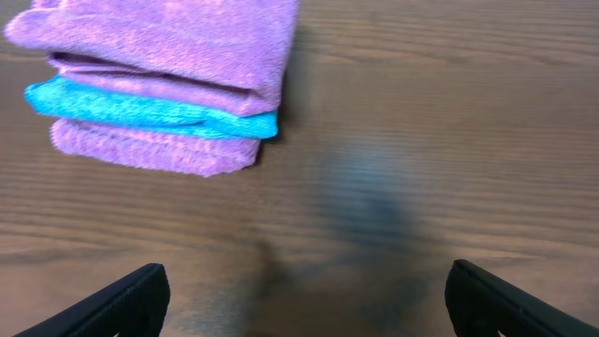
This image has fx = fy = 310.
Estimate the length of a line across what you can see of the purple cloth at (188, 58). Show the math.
Physical span: about 14.0 cm
Edges: (49, 58), (286, 58)
Span in pixels = 286 - 49 = 237 px
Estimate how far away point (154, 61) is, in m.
0.161
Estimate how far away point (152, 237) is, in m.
0.199
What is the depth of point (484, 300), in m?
0.072
